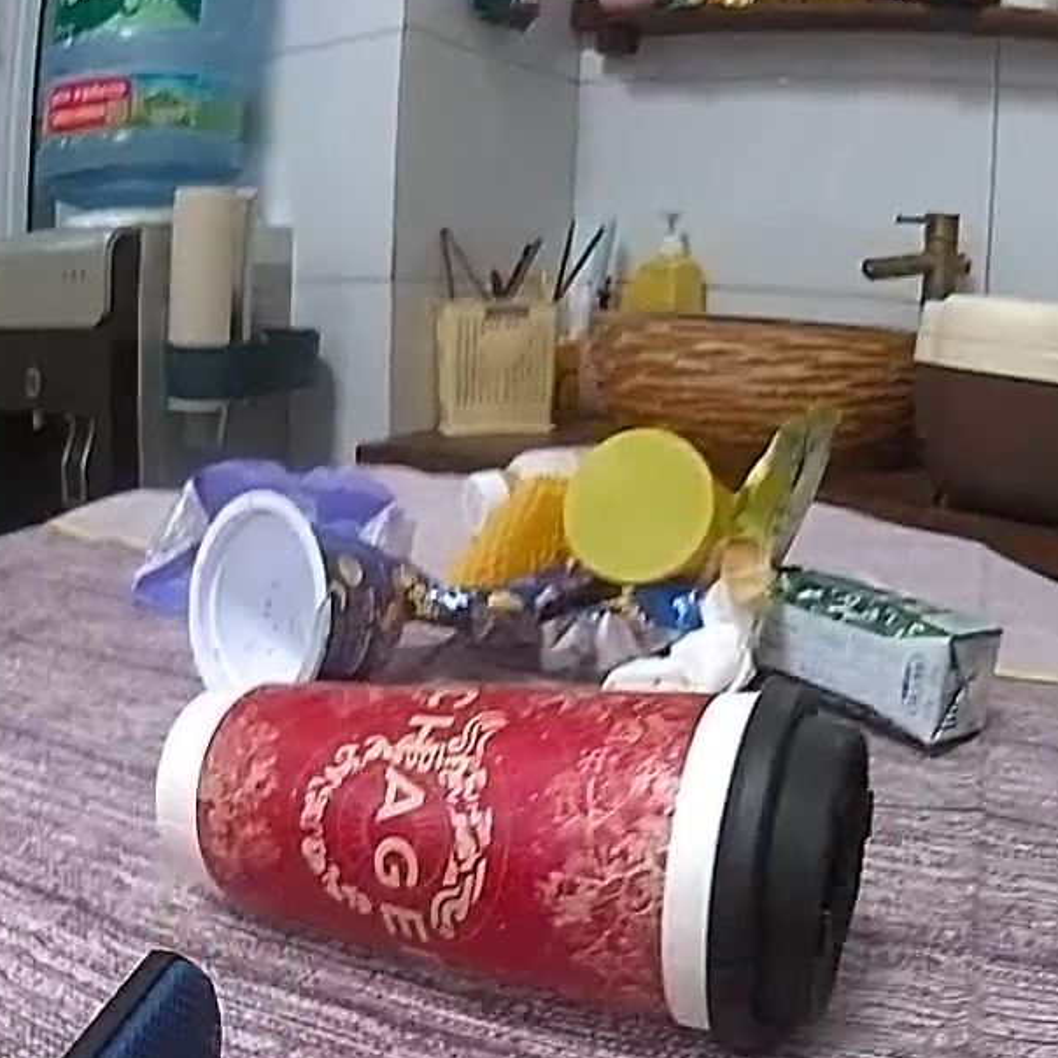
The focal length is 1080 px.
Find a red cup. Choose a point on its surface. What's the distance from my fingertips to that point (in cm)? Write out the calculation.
Where the fingertips would meet: pixel (653, 926), depth ≈ 13.1 cm
Red cup: pixel (664, 859), depth ≈ 22.2 cm
Forward = object depth - fingertip depth = 22.2 - 13.1 = 9.1 cm
Right of the fingertips ≈ 0.2 cm
Down from the fingertips ≈ 1.0 cm
Straight-line distance = √(forward² + right² + down²) = √(9.1² + 0.2² + 1.0²) = 9.2 cm
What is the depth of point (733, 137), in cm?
133.6
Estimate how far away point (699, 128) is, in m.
1.35
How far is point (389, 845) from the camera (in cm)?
24.5
